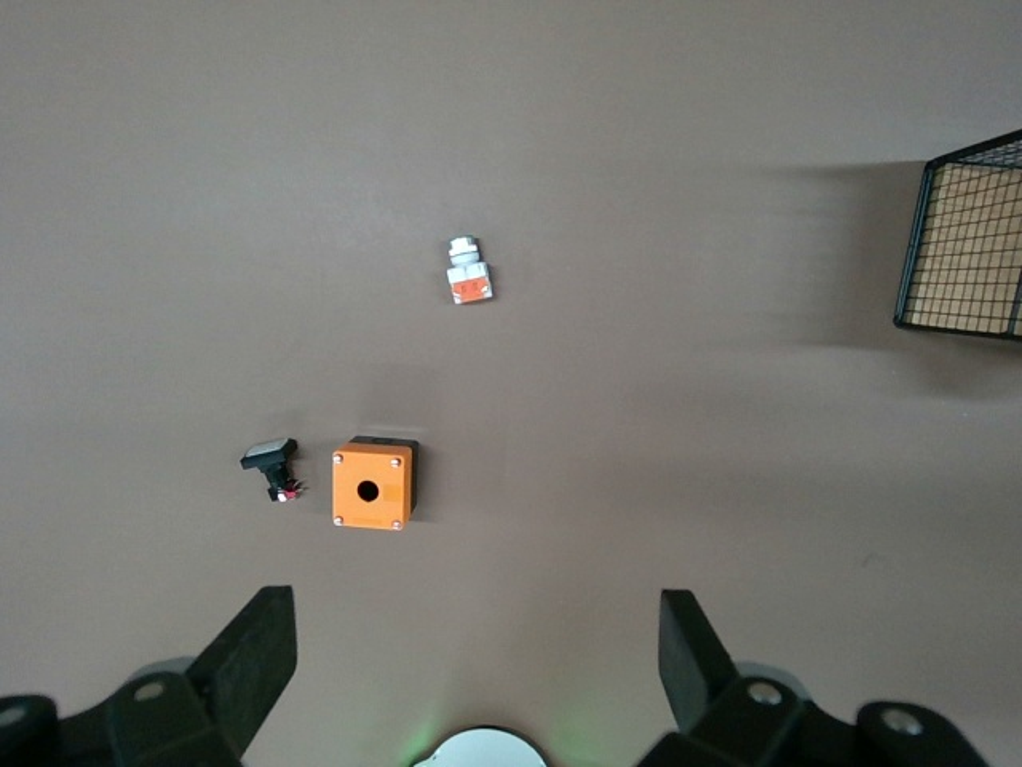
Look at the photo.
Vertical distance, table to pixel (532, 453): 0.0 inches
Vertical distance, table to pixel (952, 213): 1.7 inches
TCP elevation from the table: 19.0 inches
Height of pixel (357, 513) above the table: 2.4 inches
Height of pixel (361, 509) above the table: 2.4 inches
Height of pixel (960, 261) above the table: 2.7 inches
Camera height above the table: 24.9 inches
